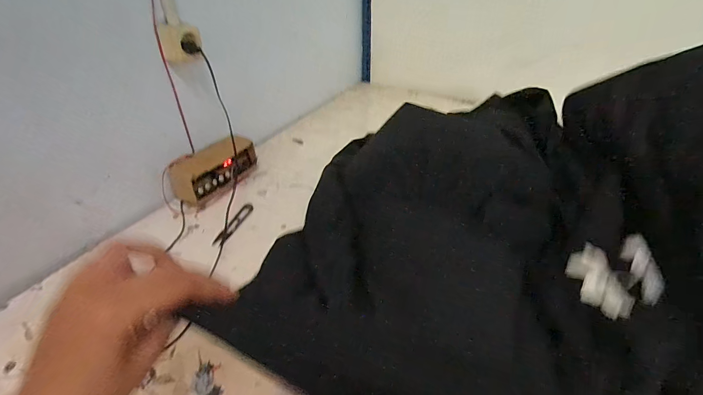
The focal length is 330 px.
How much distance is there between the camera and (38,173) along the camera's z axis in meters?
0.424

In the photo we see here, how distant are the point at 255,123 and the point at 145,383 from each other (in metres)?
0.599

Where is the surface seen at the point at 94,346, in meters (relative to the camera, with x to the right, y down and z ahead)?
(-0.151, 0.088, 0.195)

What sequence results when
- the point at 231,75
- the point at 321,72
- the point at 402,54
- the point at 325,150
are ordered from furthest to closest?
the point at 402,54 → the point at 321,72 → the point at 325,150 → the point at 231,75

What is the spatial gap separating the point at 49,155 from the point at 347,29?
2.912 ft

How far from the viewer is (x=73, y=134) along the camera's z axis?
1.538ft

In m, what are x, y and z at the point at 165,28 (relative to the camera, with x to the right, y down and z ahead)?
(-0.332, -0.303, 0.592)

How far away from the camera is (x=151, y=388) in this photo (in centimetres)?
41.2

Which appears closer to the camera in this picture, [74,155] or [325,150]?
[74,155]

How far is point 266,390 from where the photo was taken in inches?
16.31

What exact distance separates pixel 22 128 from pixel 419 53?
3.493ft

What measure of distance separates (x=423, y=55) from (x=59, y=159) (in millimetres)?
1045

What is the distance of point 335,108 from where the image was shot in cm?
102.1

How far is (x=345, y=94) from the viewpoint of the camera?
43.88 inches

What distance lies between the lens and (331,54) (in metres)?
1.036

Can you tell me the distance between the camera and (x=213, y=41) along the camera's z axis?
677mm

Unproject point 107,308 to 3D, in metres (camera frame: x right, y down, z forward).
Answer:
(-0.148, 0.068, 0.202)

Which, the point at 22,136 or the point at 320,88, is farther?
the point at 320,88

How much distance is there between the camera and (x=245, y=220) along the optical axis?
65.1 centimetres

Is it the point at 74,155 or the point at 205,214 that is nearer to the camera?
the point at 74,155

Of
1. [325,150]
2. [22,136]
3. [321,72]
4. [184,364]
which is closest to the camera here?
[22,136]

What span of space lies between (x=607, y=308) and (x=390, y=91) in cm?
97.7

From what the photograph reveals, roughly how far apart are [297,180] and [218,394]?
44.0cm
